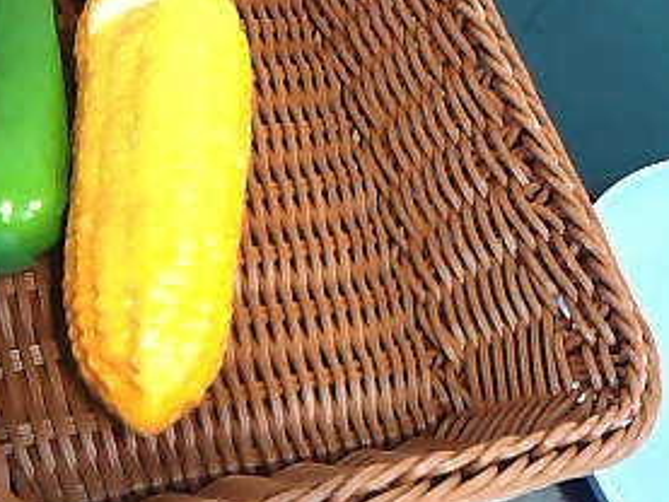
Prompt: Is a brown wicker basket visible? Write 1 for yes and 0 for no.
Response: 1

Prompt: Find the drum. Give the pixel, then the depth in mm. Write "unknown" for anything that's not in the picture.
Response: unknown

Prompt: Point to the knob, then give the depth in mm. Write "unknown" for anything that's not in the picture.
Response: unknown

